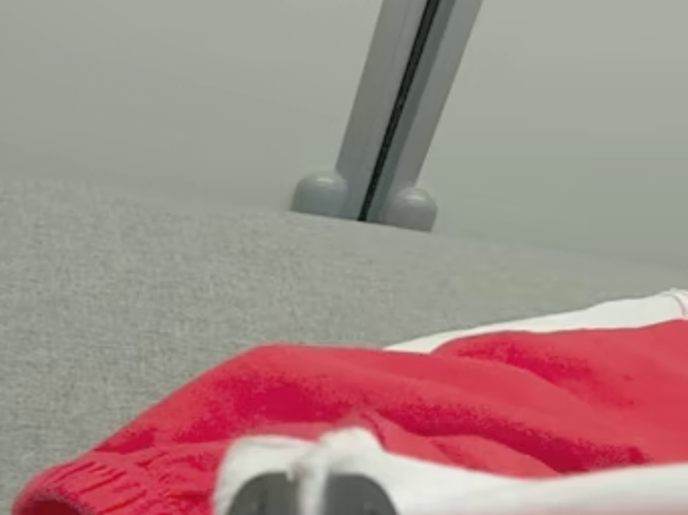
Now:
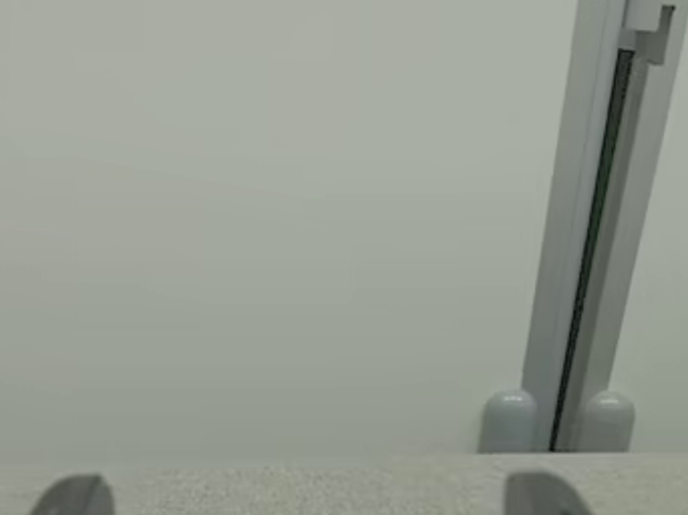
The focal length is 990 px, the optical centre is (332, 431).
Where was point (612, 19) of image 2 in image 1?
out of view
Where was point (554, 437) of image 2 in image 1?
[361, 226]
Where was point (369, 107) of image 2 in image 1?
out of view
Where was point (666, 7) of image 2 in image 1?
out of view
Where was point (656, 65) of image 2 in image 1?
out of view
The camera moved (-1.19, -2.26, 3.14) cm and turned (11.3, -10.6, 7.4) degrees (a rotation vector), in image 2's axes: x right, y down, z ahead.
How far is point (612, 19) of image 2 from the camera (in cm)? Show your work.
Match in image 1: out of view, so can't triangulate
Estimated depth ≈ 60.9 cm
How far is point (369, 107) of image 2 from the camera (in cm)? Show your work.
Match in image 1: out of view, so can't triangulate
Estimated depth ≈ 62.1 cm
